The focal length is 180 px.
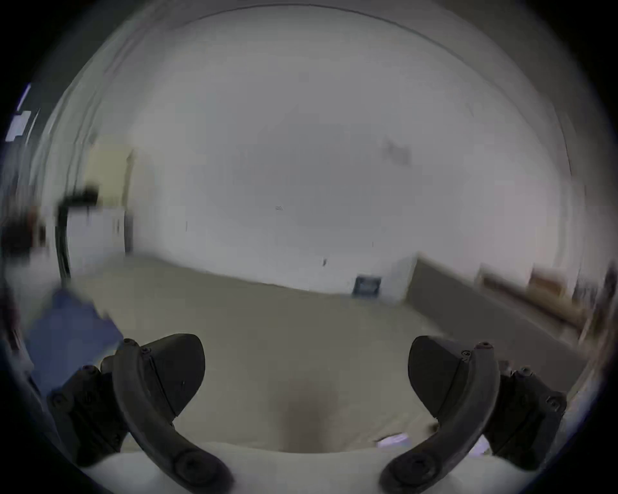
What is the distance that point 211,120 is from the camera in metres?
0.92

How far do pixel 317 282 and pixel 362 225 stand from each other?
46.1cm

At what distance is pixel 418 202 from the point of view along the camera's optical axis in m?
1.07

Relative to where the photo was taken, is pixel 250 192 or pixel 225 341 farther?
pixel 250 192

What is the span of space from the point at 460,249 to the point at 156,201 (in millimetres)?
2405

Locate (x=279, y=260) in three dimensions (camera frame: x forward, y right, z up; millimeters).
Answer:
(1127, -181, -80)

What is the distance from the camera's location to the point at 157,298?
0.71 m

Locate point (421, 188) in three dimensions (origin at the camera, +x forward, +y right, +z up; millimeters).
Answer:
(1057, 770, 402)

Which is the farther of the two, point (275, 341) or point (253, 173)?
point (253, 173)

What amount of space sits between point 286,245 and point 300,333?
1.916 ft

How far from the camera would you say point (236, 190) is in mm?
1032

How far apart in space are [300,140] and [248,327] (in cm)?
103.0

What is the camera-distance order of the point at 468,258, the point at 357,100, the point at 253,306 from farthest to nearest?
1. the point at 468,258
2. the point at 357,100
3. the point at 253,306

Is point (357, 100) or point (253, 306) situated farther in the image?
point (357, 100)

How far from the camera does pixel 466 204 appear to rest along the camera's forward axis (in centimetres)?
108.3

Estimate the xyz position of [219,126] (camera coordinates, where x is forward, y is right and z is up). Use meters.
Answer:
(0.937, -0.588, 0.793)

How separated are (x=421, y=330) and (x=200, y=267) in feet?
4.40

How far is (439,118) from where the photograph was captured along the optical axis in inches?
37.15

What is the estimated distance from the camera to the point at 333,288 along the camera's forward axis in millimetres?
1135

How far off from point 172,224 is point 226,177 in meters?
0.54

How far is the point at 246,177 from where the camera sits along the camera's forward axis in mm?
1018

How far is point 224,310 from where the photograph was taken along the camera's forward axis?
75.0cm

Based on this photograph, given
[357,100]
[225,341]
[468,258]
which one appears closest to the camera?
[225,341]
